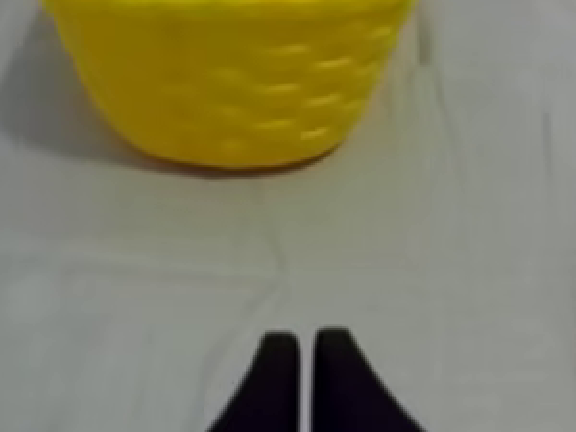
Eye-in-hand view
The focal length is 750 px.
> Find the depth of the point at (394, 8). Give it in inches.
13.4 in
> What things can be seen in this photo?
A yellow basket, a pale wrinkled surface and the dark gripper fingers are in view.
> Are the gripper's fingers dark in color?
Yes, the gripper's fingers look dark.
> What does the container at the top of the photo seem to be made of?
Molded plastic
> What's the spatial distance between the point at (394, 8) and the basket seen at (235, 64) in inches?
3.1 in
> Estimate the camera's range to the basket seen at (235, 64). Give it in inches.
13.5 in
